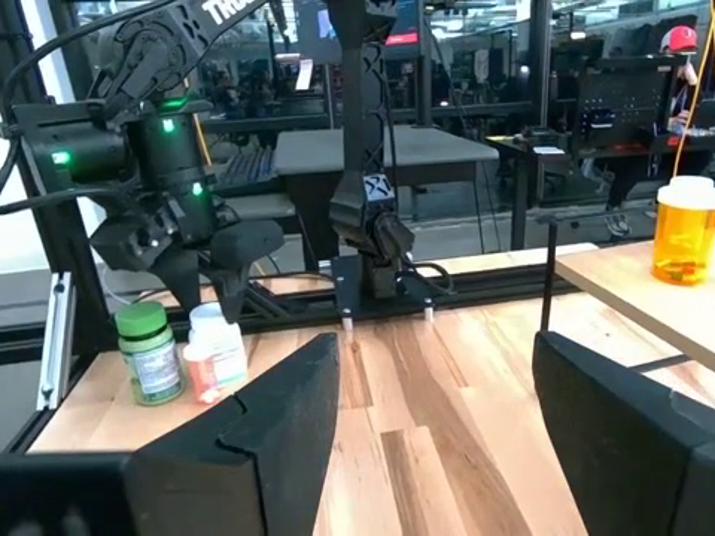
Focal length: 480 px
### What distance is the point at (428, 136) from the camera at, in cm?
around 125.9 cm

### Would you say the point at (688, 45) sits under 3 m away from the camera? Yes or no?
yes

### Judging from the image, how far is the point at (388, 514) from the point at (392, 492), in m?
around 0.020 m

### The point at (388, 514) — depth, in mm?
around 344 mm

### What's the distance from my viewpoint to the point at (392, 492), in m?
around 0.362 m

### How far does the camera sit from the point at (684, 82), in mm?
around 2034 mm

